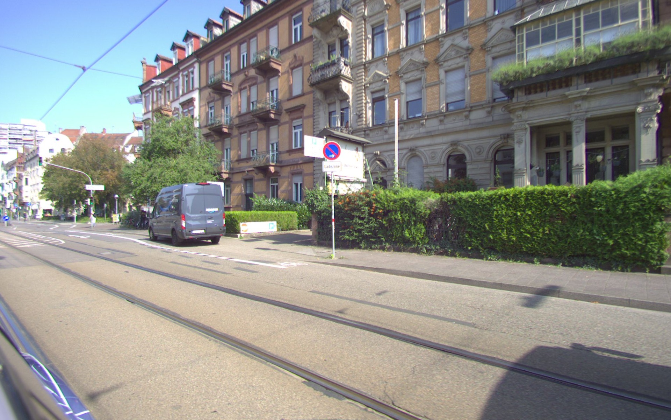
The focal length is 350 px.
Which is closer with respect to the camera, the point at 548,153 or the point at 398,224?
the point at 398,224

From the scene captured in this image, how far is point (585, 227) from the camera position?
829 centimetres

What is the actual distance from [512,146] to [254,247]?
1193cm

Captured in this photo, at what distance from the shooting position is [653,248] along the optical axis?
24.4 ft

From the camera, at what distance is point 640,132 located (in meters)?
10.7

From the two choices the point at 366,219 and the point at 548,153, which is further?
the point at 548,153

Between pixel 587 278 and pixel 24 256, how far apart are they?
17391 mm

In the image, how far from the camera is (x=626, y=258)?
7846mm

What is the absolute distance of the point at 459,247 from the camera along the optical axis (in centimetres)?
1040

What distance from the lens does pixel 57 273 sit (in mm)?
8874

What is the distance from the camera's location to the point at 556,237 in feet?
28.5

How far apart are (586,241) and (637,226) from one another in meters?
0.99

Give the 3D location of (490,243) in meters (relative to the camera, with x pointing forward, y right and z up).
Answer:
(9.74, 4.49, -0.92)

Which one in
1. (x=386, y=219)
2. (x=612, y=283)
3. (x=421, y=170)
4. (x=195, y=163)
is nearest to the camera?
(x=612, y=283)

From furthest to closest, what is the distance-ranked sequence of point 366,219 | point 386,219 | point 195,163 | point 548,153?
point 195,163
point 548,153
point 366,219
point 386,219

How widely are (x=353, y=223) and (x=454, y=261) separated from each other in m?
3.95

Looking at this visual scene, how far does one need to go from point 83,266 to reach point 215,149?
21810mm

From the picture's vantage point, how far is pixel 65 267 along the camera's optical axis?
9.85 metres

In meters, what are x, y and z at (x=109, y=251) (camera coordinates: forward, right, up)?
(13.94, -8.81, -1.66)

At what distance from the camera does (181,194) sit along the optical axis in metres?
14.7

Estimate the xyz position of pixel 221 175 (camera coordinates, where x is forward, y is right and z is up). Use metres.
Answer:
(28.42, -8.85, 2.65)

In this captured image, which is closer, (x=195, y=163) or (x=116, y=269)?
(x=116, y=269)

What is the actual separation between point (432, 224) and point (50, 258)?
1308 centimetres
